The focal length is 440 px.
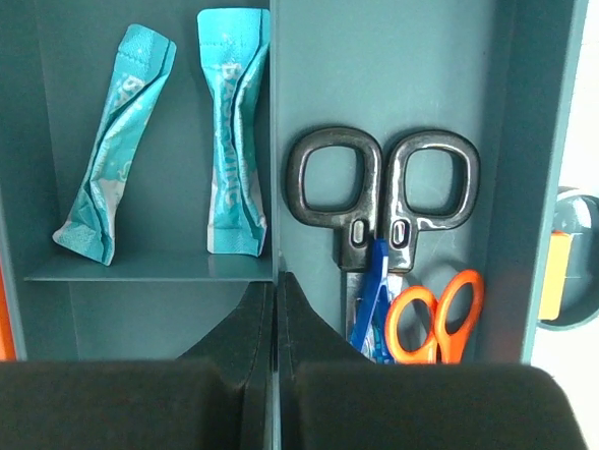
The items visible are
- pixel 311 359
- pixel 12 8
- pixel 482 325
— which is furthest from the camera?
pixel 482 325

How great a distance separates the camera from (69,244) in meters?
0.141

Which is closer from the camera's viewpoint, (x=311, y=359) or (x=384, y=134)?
(x=311, y=359)

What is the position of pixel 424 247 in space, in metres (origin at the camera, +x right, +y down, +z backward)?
(0.043, 0.008, -0.153)

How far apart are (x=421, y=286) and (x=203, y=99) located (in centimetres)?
9.6

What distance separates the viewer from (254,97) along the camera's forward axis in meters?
0.133

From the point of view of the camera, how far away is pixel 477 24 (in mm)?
138

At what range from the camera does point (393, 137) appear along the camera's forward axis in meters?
0.144

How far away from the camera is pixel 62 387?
32 millimetres

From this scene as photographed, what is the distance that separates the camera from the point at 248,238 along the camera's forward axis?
0.483ft

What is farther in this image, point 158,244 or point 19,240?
point 158,244

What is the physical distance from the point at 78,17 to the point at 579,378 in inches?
13.18

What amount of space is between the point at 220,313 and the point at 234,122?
69mm

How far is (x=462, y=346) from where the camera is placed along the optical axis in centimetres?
15.8

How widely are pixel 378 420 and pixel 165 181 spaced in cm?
13.1

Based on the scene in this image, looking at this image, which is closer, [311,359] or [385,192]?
[311,359]

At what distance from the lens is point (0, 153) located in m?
0.121

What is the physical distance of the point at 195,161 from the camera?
0.479 ft

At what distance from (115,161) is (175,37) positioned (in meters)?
0.044

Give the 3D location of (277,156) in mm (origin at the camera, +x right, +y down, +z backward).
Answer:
(-7, -21, -131)

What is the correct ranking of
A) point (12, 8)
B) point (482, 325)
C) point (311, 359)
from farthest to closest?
point (482, 325), point (12, 8), point (311, 359)

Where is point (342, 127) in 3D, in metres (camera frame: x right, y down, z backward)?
(0.013, -0.031, -0.139)

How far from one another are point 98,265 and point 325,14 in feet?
0.355
